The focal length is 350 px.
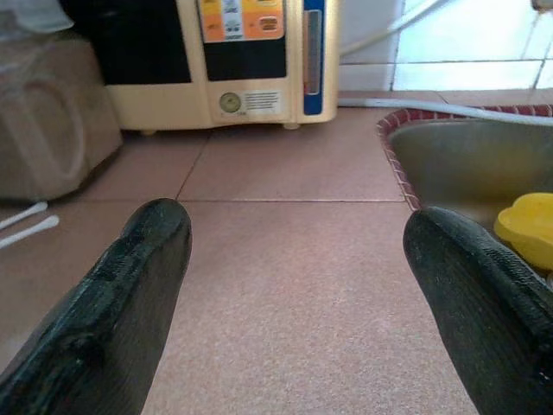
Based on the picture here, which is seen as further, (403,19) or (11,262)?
(403,19)

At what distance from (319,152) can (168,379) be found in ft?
0.783

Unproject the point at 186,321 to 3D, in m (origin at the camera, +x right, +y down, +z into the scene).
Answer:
(-0.050, 0.061, 0.185)

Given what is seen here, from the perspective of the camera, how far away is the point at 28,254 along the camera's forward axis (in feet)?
0.760

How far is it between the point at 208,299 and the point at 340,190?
141mm

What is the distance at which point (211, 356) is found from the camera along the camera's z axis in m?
0.168

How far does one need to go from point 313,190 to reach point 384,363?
0.151 meters

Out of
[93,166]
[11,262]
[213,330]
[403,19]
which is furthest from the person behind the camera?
[403,19]

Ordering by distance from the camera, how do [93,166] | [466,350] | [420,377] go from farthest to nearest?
[93,166]
[420,377]
[466,350]

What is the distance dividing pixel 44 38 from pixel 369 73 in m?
0.372

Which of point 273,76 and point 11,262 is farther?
point 273,76

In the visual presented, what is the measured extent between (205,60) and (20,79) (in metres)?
0.138

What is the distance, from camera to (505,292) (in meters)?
0.063

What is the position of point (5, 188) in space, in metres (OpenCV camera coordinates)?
(-0.204, -0.013, 0.258)

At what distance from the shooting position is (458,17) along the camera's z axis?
0.429 m

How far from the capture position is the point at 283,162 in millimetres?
323

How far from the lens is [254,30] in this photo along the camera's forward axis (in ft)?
0.951

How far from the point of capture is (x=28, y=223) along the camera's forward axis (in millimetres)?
258

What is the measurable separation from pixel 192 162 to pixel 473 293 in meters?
0.291

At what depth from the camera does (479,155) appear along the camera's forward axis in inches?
17.01

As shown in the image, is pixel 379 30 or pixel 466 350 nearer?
pixel 466 350

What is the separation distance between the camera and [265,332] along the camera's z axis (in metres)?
0.178

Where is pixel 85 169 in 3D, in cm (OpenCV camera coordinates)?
(-15.6, -2.9, 28.0)
